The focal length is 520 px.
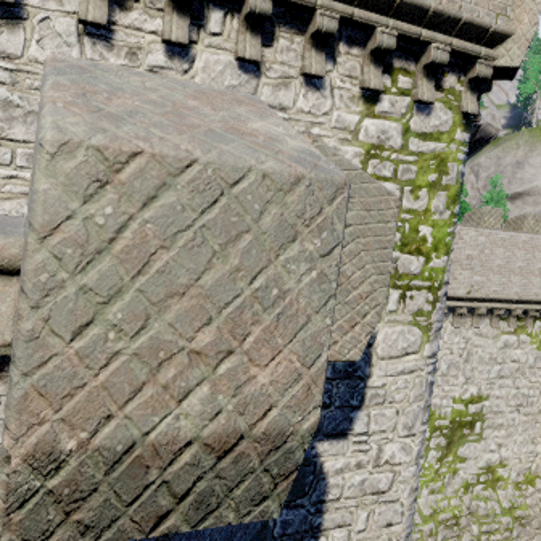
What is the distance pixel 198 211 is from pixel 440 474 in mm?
22473

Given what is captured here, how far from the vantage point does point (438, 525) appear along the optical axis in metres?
21.8

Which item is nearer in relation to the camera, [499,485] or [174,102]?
[174,102]

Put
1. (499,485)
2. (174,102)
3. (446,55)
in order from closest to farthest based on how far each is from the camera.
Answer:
(174,102) < (446,55) < (499,485)

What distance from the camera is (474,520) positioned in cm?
2276

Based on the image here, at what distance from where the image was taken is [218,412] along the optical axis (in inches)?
90.3

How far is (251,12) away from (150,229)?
526cm

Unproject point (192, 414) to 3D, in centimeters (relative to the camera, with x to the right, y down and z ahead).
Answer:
(-34, 59, 224)

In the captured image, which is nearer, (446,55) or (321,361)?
(321,361)

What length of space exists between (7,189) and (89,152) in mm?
4550

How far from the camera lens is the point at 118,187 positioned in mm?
1914

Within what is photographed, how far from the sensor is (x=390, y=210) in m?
5.52

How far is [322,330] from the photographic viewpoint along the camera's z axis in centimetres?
245

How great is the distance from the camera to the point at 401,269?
843cm

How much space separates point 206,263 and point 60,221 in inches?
23.7

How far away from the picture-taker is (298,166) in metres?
2.28

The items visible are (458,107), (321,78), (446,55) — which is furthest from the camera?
(458,107)

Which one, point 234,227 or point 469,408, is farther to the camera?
point 469,408

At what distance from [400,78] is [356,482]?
642 cm

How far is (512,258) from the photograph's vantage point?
2077 cm

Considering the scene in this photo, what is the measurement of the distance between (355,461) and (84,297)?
25.1ft

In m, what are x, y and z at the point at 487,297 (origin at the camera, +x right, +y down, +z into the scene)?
(8.19, 0.87, 20.46)

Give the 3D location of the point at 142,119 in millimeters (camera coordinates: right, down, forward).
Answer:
(-574, -675, 2197)
